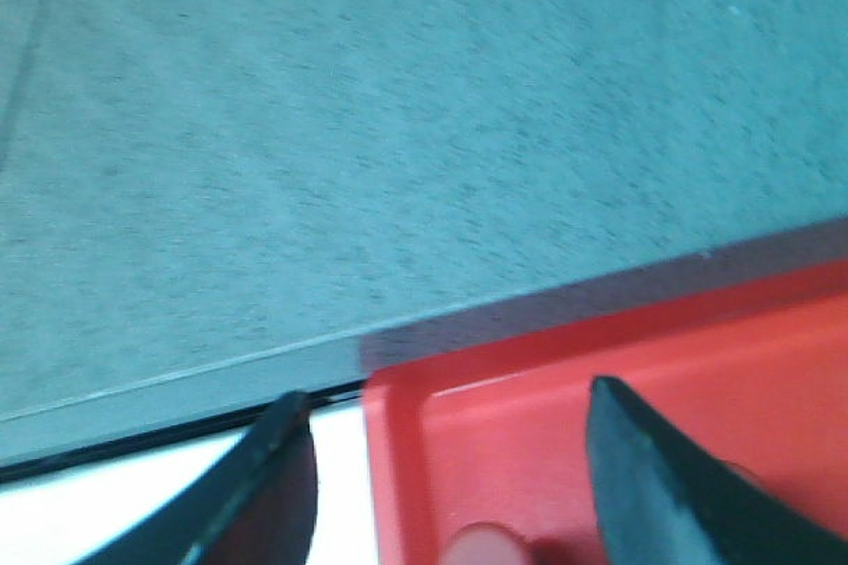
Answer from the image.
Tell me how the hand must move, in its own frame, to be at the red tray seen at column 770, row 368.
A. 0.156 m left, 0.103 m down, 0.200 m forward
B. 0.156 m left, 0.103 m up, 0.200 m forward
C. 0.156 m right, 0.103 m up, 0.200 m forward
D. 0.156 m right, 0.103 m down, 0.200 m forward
D
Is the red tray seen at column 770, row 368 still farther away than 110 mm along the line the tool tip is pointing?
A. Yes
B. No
A
